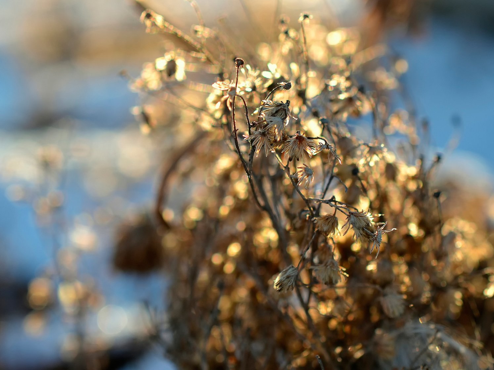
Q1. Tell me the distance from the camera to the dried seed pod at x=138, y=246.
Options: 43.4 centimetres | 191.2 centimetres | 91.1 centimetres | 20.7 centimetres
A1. 43.4 centimetres

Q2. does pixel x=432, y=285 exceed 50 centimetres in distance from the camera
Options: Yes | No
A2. No

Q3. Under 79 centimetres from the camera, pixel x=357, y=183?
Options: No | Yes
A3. Yes

